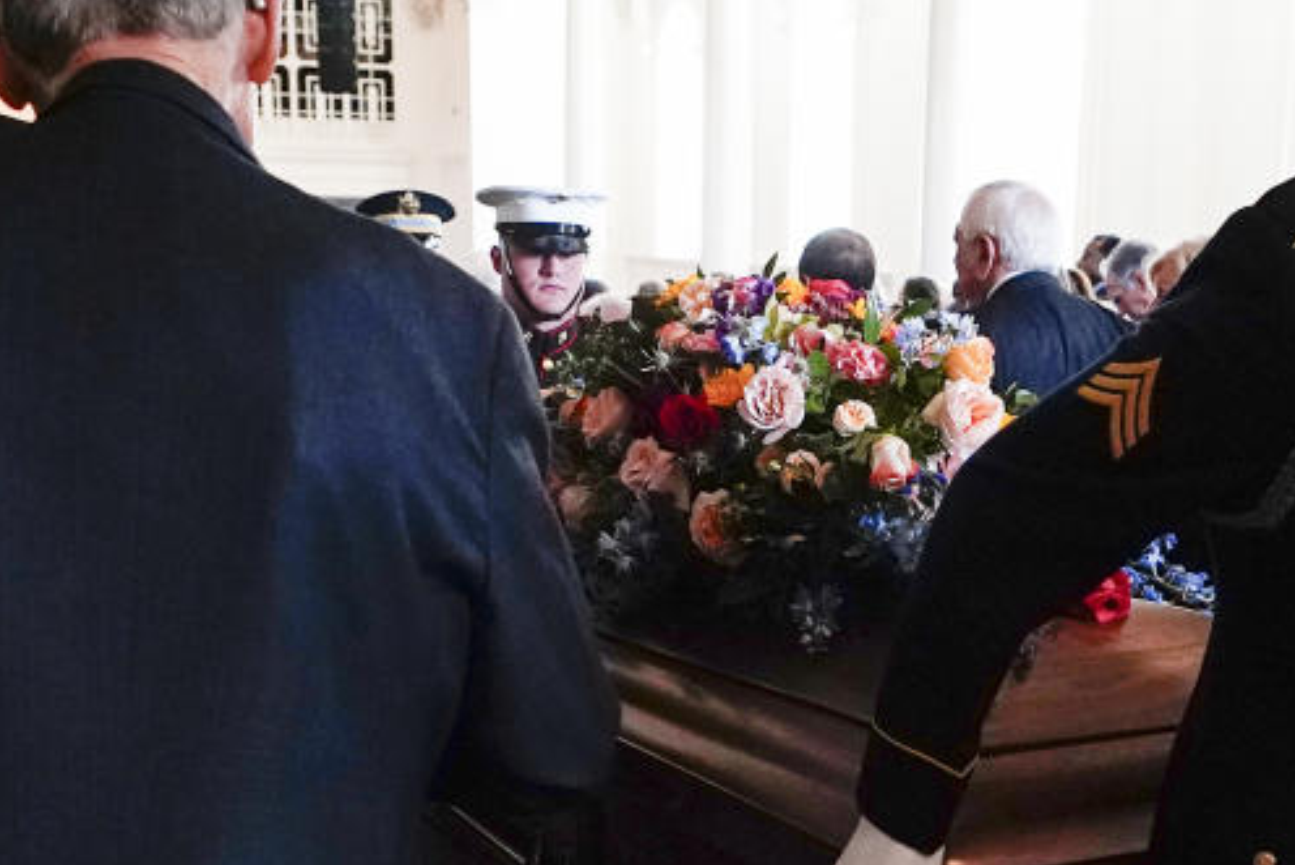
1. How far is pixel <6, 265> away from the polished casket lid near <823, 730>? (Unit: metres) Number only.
0.95
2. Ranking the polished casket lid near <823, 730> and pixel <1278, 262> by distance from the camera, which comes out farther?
polished casket lid near <823, 730>
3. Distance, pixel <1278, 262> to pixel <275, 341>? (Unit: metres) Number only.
0.82
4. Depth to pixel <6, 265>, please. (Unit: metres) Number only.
1.68
